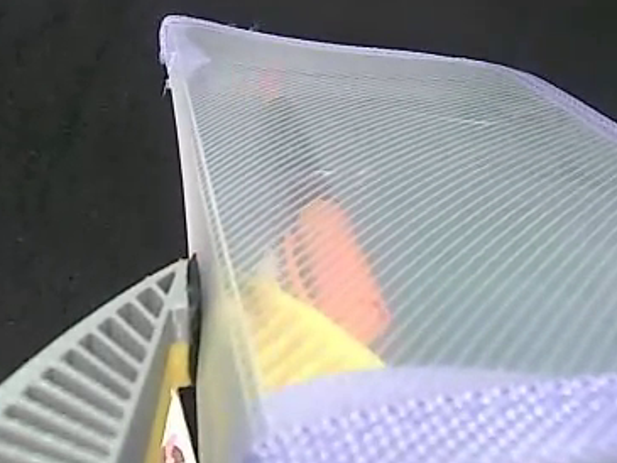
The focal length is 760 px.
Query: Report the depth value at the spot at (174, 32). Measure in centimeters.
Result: The depth is 27.0 cm.
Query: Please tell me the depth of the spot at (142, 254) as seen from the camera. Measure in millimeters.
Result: About 278 mm from the camera.
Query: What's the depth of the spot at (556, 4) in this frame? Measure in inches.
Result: It's about 11.3 in away.
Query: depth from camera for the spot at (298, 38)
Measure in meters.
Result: About 0.280 m from the camera.
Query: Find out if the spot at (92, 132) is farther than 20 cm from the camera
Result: Yes.
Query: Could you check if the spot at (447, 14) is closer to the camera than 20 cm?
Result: No.
